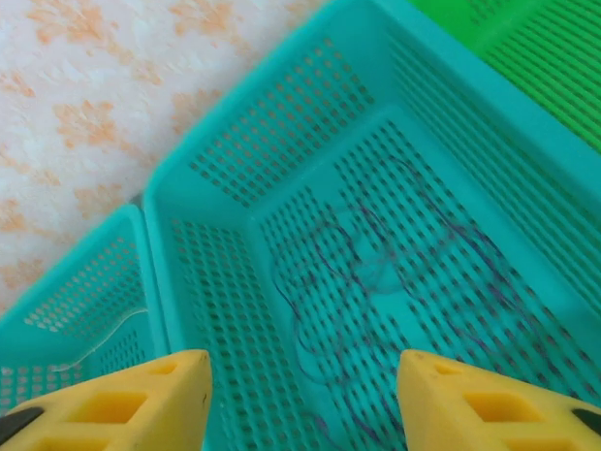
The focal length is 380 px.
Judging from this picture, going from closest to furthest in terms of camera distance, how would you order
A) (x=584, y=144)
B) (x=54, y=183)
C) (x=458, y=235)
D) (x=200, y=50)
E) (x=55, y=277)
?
(x=584, y=144)
(x=458, y=235)
(x=200, y=50)
(x=54, y=183)
(x=55, y=277)

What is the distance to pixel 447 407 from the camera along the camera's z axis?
6.4cm

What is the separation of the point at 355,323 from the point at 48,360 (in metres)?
0.37

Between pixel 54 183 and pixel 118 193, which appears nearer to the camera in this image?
pixel 54 183

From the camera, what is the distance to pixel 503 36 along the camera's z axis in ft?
1.05

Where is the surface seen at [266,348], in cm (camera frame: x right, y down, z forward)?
(-2.8, 10.1, 31.2)

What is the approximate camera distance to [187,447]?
0.08m

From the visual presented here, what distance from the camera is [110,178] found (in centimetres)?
38.1

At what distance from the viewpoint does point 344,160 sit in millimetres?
365

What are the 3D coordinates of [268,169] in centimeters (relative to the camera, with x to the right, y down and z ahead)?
(-3.1, -5.5, 37.3)

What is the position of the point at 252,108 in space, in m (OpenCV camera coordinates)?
(-0.041, -0.101, 0.326)

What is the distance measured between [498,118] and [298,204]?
0.21 meters

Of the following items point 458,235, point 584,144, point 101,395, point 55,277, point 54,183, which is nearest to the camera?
point 101,395

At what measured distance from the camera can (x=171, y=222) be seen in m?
0.33

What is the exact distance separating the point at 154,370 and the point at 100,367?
45.1 centimetres

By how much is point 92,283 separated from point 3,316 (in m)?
0.10

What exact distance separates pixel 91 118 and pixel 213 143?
10.6cm

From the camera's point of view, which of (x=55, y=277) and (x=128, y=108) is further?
(x=55, y=277)

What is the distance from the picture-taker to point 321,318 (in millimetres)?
322

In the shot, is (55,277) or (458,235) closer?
(458,235)

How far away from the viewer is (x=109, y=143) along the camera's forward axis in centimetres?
35.0

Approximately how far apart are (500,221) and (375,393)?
0.504ft

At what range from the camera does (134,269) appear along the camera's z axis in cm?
40.6
